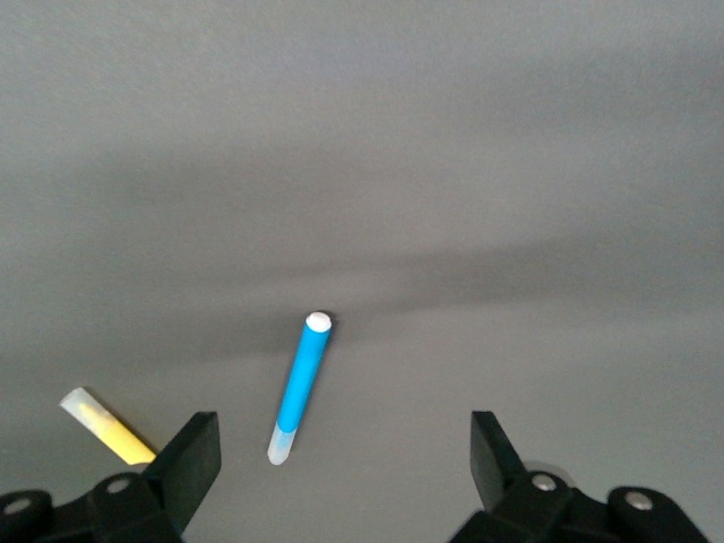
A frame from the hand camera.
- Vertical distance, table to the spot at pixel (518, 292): 0.000 m
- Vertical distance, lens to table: 0.222 m
